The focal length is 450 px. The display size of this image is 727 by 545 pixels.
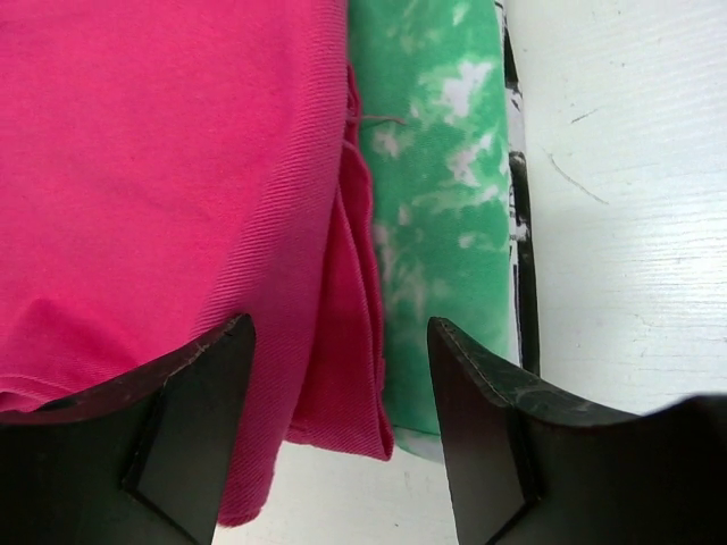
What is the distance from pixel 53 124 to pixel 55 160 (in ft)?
0.059

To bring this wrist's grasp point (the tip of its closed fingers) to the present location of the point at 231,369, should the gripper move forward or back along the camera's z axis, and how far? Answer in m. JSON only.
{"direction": "back", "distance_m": 0.024}

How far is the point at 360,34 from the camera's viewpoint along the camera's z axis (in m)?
0.175

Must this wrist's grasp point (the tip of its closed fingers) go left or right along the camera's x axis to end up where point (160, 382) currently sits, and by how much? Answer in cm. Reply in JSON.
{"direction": "left", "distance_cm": 3.4}

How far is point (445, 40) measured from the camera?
0.524 ft

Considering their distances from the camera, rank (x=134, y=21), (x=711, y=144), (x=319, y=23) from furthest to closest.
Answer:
(x=711, y=144), (x=134, y=21), (x=319, y=23)

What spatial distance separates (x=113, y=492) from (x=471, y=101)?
0.520 ft

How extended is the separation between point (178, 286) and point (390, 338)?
10.8 centimetres

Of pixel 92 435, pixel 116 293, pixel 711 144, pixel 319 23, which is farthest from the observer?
pixel 116 293

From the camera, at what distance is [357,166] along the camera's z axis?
0.184 m

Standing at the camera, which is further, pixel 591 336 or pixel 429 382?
pixel 591 336

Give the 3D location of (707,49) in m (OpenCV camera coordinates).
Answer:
(0.163, -0.105, 0.205)

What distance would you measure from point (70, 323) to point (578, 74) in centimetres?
31.7

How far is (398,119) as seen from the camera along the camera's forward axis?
0.177 metres

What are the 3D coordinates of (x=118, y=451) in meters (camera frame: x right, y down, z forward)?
(-0.036, 0.027, 0.068)

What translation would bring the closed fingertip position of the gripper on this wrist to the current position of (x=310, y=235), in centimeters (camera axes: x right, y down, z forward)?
(-1.0, -3.1, 1.0)

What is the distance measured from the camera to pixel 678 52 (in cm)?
21.0

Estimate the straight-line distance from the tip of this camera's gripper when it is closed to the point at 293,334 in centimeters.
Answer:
2.4

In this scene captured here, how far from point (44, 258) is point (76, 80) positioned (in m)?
0.113

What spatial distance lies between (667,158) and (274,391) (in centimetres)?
21.2

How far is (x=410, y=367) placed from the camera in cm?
18.4

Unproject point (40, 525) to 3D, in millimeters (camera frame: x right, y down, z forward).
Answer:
(-40, 32, 57)

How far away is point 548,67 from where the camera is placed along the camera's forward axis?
238 mm

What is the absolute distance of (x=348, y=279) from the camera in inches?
7.03

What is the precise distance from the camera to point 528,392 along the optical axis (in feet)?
0.272

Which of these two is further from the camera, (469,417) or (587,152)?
(587,152)
